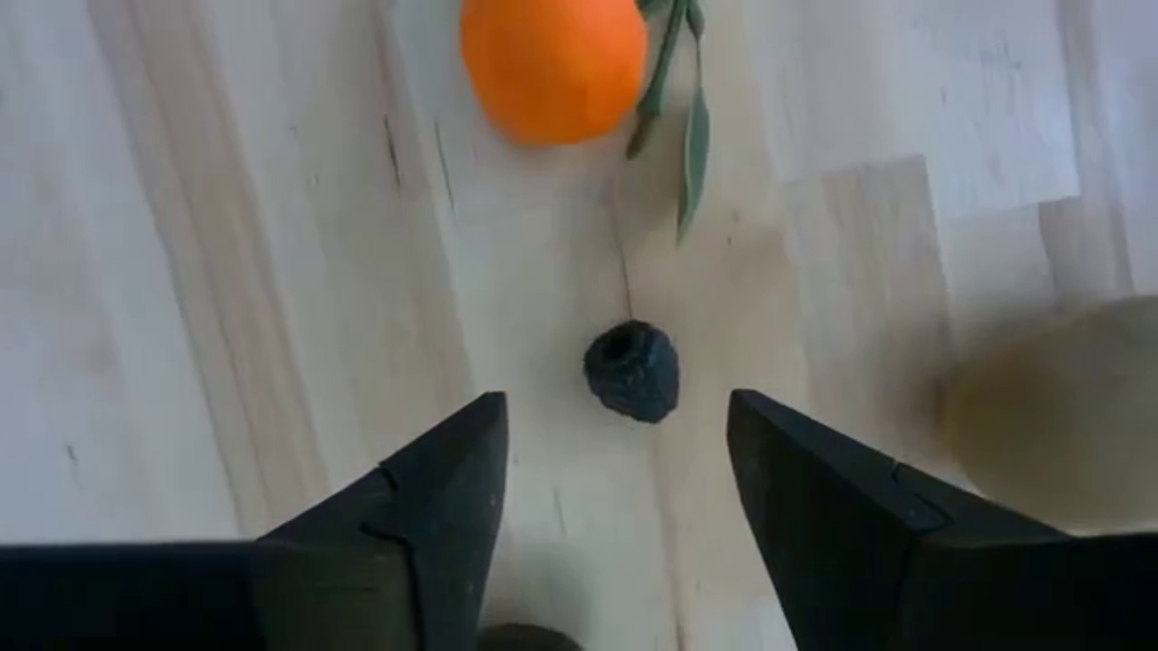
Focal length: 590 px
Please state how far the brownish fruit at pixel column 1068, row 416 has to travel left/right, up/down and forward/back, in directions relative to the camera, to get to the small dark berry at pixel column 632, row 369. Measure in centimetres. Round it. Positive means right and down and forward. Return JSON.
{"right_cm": -10, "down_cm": -1, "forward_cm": 1}
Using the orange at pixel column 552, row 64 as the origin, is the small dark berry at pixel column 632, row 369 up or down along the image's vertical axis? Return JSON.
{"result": "down"}
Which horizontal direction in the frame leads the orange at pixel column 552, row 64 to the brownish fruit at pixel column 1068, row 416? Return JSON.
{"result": "right"}
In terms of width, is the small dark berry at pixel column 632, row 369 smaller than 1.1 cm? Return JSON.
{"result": false}
